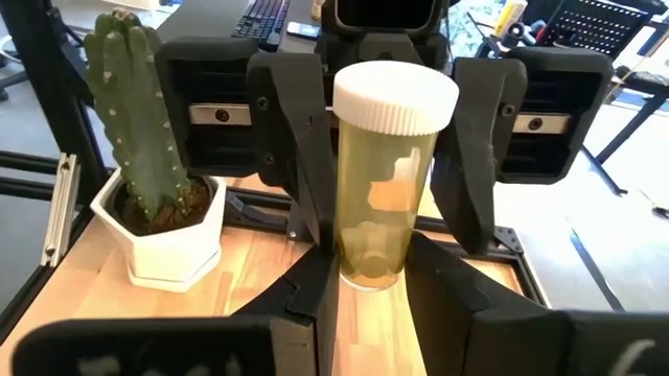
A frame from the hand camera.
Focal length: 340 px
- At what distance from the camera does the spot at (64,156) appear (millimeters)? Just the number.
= 452
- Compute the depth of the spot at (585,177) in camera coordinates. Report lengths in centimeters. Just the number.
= 266.9
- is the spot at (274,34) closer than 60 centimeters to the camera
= No.
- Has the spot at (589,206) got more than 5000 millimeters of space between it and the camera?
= No.
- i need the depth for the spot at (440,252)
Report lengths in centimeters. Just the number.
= 8.8
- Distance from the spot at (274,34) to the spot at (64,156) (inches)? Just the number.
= 24.2
